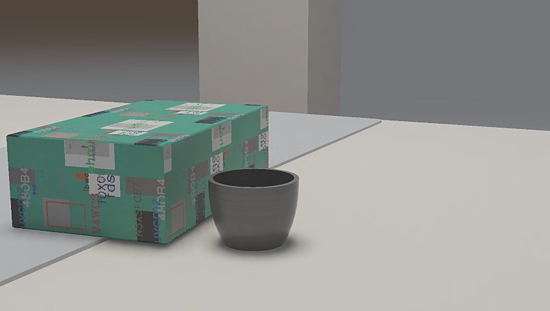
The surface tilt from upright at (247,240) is 21 degrees.
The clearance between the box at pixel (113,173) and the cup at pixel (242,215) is 15 mm.
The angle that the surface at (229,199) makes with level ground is 87 degrees.
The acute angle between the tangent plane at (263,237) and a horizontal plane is 69 degrees.
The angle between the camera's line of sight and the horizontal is 11 degrees.
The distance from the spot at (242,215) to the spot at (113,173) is 74 mm.
